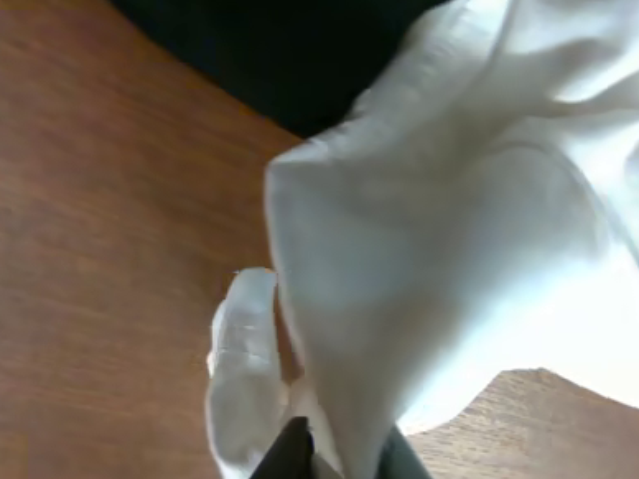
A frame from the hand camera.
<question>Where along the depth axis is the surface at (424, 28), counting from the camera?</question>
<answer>17.3 cm</answer>
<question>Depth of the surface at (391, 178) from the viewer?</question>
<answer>19.0 cm</answer>
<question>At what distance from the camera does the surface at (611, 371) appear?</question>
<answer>24.8 cm</answer>
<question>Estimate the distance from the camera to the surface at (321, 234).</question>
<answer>18.6 cm</answer>
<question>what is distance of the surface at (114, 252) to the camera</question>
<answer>18.4 cm</answer>
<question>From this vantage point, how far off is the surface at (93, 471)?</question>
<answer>21.4 cm</answer>
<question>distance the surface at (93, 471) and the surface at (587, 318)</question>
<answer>21.4 cm</answer>
